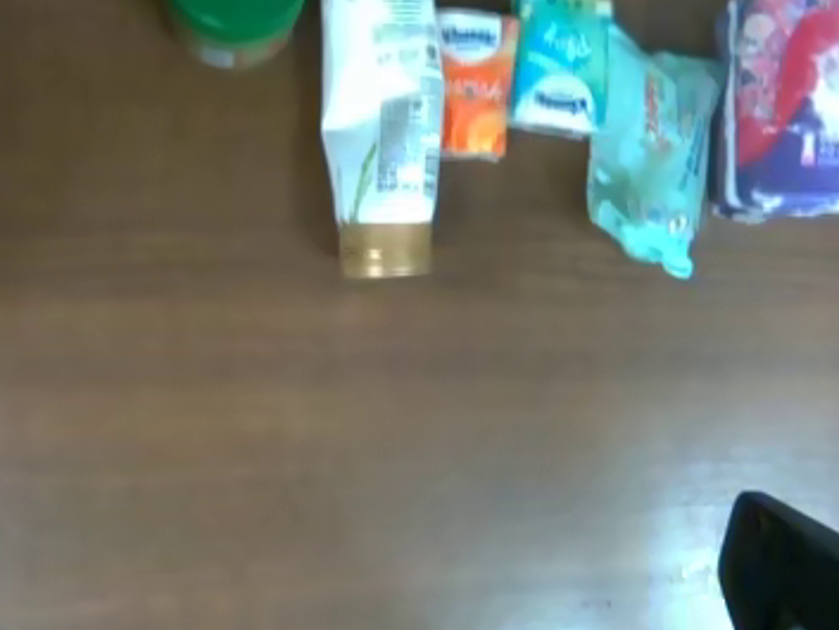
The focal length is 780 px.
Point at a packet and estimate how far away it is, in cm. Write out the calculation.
Pixel: (478, 36)
Opposite edges: (480, 13), (480, 158)
Size in pixels = 158 − 13 = 145 px
Actual size ≈ 7.7 cm
Distance = focal length × actual size ÷ size in pixels = 780 × 7.7 ÷ 145 = 41.4 cm
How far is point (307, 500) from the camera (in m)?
0.426
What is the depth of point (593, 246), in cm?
44.9
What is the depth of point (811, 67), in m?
0.403
